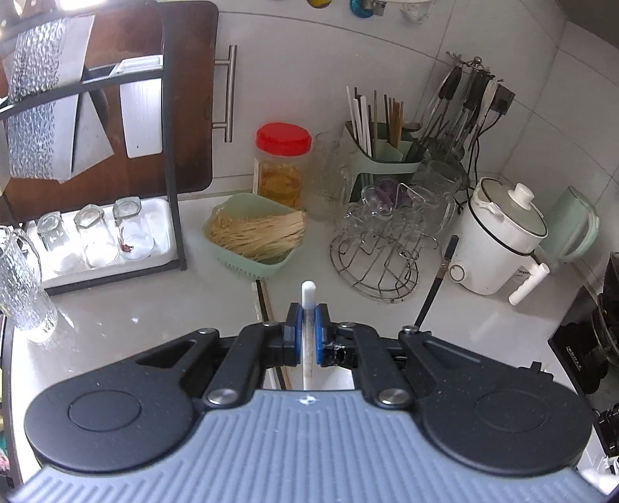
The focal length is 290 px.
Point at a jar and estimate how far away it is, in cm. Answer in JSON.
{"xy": [282, 145], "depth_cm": 43.7}
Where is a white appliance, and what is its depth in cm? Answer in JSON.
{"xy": [499, 228], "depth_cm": 42.6}
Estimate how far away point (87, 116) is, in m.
0.224
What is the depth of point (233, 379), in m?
0.066
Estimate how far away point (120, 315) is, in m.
0.339
